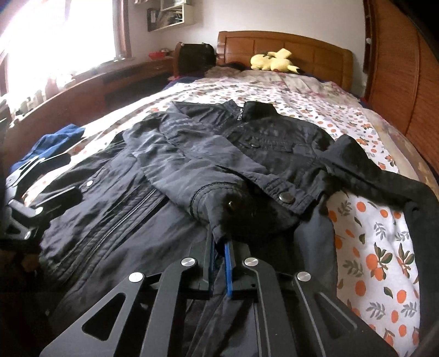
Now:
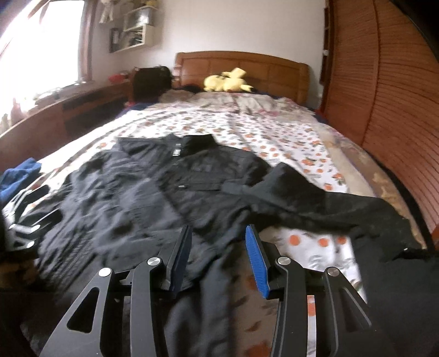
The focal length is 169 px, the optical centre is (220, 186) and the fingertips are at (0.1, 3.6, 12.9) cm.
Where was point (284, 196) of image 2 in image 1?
[353, 163]
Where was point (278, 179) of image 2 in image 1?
[346, 147]
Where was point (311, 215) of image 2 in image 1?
[377, 183]
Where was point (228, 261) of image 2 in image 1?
[324, 209]
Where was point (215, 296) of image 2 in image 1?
[320, 241]
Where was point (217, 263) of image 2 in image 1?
[316, 208]
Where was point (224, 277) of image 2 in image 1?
[325, 221]
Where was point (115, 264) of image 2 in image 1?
[195, 205]
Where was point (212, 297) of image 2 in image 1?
[316, 242]
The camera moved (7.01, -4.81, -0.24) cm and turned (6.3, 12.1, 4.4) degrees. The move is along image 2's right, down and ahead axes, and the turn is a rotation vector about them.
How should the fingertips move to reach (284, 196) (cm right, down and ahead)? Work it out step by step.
Same point in image 1: (353, 163)
Lens distortion: too large to triangulate
Depth ~ 29.0 cm
Right of the camera ~ 11.6 cm
Down from the camera ~ 1.9 cm
From the fingertips = (right, down, depth) - fingertips = (11.6, 1.9, 29.0) - (0.1, 3.6, 12.9) = (11.5, -1.7, 16.1) cm
Between the fingers? no
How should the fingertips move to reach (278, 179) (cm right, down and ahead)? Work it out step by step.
Same point in image 1: (346, 147)
Lens distortion: too large to triangulate
Depth ~ 30.9 cm
Right of the camera ~ 11.1 cm
Down from the camera ~ -1.3 cm
From the fingertips = (right, down, depth) - fingertips = (11.1, -1.3, 30.9) - (0.1, 3.6, 12.9) = (11.0, -4.9, 18.0) cm
Between the fingers? no
